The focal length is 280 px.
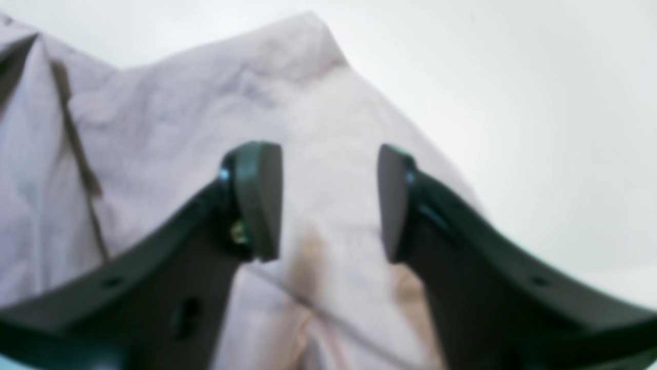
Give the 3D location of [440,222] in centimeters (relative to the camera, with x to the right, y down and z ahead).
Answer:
(3.0, 1.0, 7.7)

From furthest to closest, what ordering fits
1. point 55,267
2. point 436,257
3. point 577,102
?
1. point 577,102
2. point 55,267
3. point 436,257

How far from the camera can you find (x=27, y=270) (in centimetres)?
14.5

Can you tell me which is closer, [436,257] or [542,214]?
[436,257]

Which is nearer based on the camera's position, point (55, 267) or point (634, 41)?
point (55, 267)

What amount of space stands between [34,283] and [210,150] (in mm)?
113

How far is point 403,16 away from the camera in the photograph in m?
0.189

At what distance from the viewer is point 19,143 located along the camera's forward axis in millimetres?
150

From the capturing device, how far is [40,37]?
6.17 inches

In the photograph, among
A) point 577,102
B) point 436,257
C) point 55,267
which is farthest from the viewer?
point 577,102

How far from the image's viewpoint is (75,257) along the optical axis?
0.488 feet

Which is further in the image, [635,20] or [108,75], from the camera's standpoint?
[635,20]

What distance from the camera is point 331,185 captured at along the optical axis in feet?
0.561

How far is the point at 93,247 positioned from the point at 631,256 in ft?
1.117

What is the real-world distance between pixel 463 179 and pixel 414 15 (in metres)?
0.116

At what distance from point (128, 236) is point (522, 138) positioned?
0.253m

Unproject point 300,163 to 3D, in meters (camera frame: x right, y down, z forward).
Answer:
(-0.018, -0.013, 0.173)

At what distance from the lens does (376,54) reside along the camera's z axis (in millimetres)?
183

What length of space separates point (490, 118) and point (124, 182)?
231 millimetres

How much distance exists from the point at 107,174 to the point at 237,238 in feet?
0.400

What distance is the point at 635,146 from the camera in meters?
0.203

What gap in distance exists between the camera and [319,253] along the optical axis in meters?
0.164

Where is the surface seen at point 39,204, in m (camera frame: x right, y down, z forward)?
(-0.154, 0.010, 0.147)
